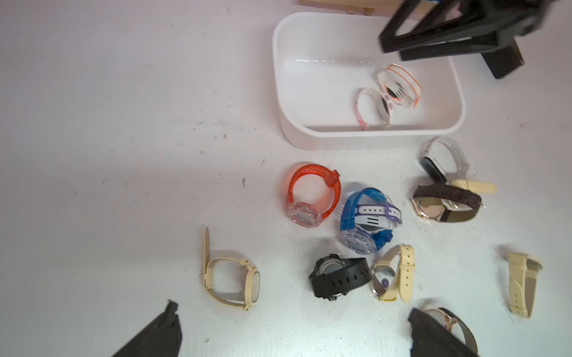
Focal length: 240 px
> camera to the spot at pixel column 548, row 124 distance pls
About 408 mm.
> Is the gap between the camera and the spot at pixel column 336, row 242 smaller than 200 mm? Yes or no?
No.
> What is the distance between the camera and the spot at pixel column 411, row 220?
About 320 mm.
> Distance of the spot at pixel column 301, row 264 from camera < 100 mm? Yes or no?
No.
